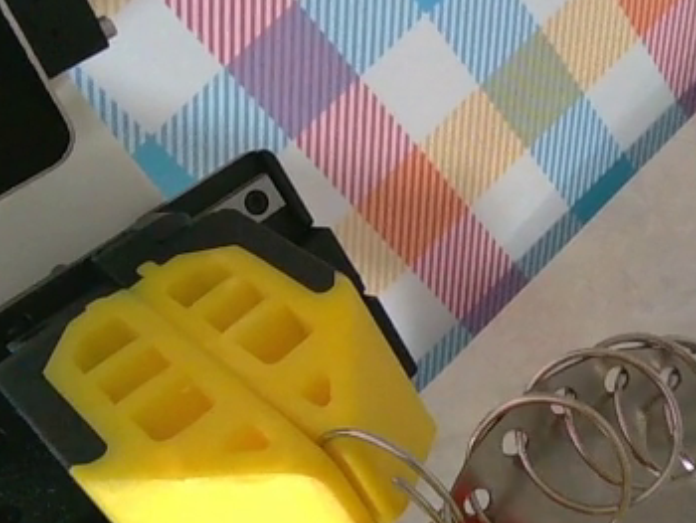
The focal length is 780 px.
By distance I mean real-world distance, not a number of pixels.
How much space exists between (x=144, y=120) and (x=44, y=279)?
0.560 meters

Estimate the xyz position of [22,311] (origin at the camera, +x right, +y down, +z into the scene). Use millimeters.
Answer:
(-60, 9, 153)

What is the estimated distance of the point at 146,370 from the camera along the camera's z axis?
0.414 ft

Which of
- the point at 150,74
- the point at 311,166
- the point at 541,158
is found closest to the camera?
the point at 150,74

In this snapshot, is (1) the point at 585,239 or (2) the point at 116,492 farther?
(1) the point at 585,239

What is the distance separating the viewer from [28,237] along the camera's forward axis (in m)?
0.158

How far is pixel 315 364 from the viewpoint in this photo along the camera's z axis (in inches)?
4.47

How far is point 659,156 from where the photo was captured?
30.11 inches

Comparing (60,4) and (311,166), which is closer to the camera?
(60,4)

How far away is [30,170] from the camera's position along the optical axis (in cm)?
15.1

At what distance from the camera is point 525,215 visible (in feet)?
2.700

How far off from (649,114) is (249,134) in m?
0.439

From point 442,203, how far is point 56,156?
656 millimetres

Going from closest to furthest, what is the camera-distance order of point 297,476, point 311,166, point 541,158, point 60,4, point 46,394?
point 297,476 → point 46,394 → point 60,4 → point 311,166 → point 541,158

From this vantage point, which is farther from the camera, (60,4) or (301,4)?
(301,4)

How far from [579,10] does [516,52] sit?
83 millimetres

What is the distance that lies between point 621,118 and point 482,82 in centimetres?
17.5

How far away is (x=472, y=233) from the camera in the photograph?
80.9cm

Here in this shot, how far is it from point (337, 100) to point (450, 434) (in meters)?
0.323

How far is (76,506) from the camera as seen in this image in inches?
6.56

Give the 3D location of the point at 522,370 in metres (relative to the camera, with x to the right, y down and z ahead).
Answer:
(0.154, 0.096, 0.675)

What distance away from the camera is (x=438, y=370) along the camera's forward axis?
2.739 feet

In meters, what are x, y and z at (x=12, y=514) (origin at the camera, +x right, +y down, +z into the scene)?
(-0.065, 0.050, 0.160)
